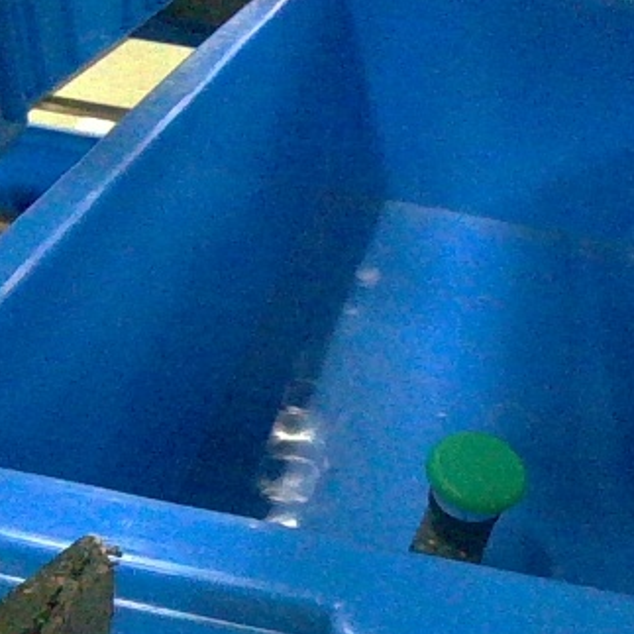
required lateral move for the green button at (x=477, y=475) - right
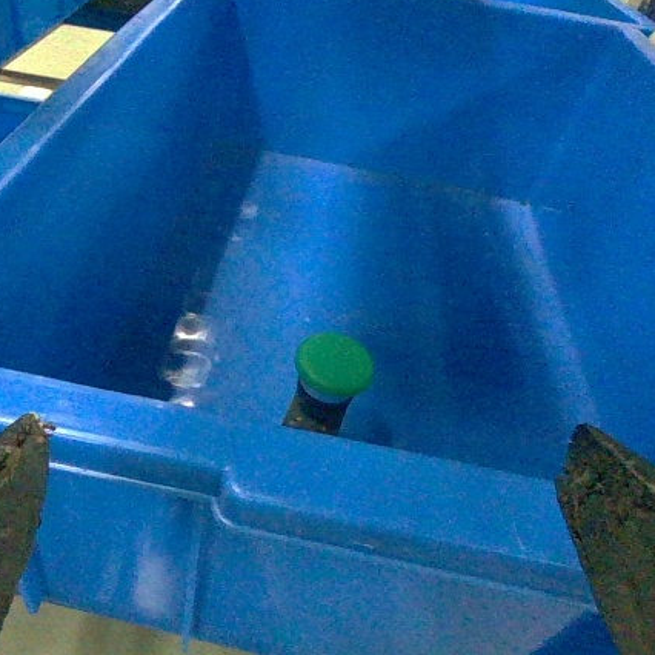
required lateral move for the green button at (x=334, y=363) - right
